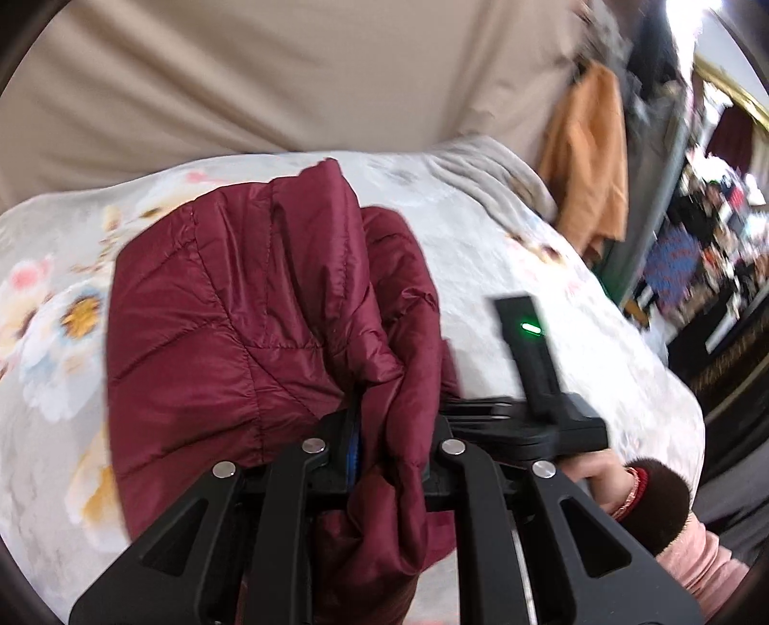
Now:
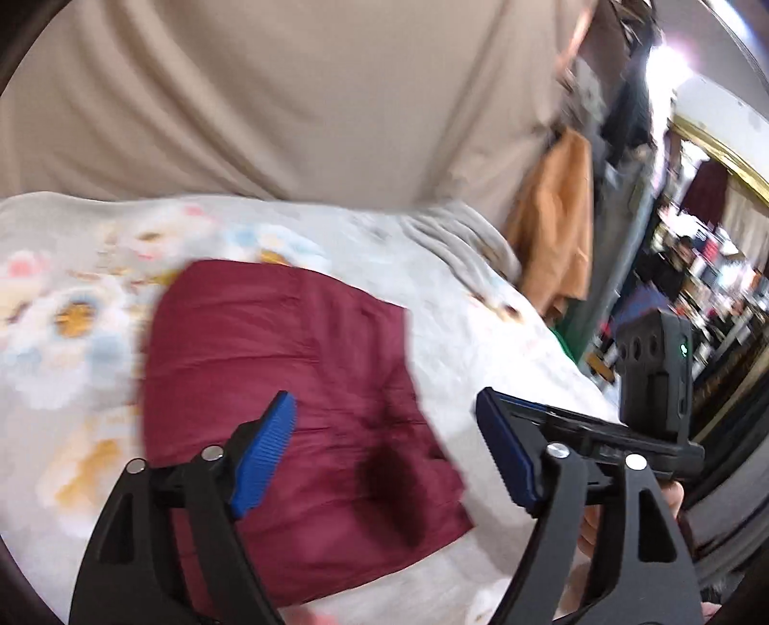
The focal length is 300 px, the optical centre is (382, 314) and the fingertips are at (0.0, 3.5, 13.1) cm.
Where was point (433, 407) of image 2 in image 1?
[478, 363]
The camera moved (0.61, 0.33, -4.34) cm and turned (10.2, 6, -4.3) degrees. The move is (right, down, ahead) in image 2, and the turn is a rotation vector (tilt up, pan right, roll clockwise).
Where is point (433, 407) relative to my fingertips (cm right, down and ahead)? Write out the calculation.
Same point in image 1: (478, 363)
Lens distortion: too large to triangulate
Depth by eye ≈ 35.1 cm
Right of the camera ≈ 6.2 cm
Down from the camera ≈ 11.4 cm
Offset = (right, down, depth) − fingertips = (6.2, 11.4, 35.1) − (0.0, 3.5, 13.1) = (6.2, 7.9, 22.0) cm
Between the fingers? no
